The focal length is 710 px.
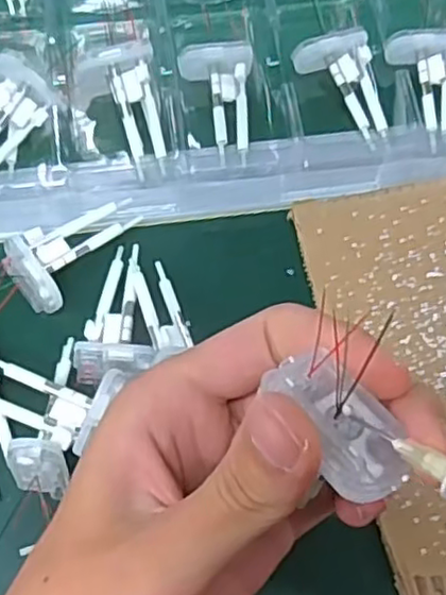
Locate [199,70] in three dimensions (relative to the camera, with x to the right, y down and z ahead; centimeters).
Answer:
(-1.2, -11.4, 36.6)

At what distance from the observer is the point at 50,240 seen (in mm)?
323

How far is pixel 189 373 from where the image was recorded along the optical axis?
190 millimetres

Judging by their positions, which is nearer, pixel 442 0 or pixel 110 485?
pixel 110 485

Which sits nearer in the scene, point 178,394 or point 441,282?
point 178,394

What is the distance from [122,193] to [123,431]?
7.06 inches

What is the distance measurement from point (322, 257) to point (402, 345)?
0.177 ft

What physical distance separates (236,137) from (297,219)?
55 mm

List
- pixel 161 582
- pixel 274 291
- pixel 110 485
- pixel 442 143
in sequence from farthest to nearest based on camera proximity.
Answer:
pixel 442 143 > pixel 274 291 > pixel 110 485 > pixel 161 582

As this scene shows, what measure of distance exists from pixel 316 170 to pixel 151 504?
21.6 centimetres

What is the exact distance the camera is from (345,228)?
338 mm

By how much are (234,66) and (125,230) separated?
0.104 metres

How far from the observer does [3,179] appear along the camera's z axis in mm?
350

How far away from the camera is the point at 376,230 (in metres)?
0.338

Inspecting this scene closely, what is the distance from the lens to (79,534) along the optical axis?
0.589 ft

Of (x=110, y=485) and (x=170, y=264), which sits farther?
(x=170, y=264)

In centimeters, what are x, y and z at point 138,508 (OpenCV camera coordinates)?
(-2.2, 5.5, 18.2)

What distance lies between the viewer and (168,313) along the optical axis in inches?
12.28

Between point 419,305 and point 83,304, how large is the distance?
0.495 ft

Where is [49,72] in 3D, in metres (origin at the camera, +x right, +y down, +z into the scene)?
(-0.089, -0.114, 0.366)

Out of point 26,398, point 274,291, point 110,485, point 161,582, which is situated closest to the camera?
point 161,582

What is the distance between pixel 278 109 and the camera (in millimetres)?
368

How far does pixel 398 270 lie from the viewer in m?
0.330
